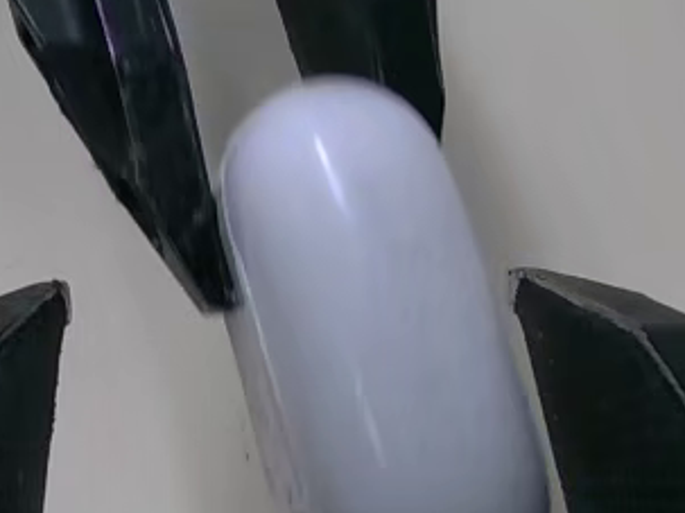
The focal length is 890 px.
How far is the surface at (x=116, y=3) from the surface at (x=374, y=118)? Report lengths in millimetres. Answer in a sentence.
The Euclidean distance from the surface at (x=116, y=3) to the surface at (x=374, y=118) measures 32 mm.
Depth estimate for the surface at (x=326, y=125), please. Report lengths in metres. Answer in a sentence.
The surface at (x=326, y=125) has a depth from the camera of 0.089 m.
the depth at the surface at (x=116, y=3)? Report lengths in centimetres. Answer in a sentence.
The depth of the surface at (x=116, y=3) is 9.6 cm.
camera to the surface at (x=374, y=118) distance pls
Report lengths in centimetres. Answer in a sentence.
The distance from the camera to the surface at (x=374, y=118) is 9.1 cm.
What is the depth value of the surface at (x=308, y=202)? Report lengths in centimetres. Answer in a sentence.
The distance from the camera to the surface at (x=308, y=202) is 8.6 cm.
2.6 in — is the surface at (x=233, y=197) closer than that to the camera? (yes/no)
no
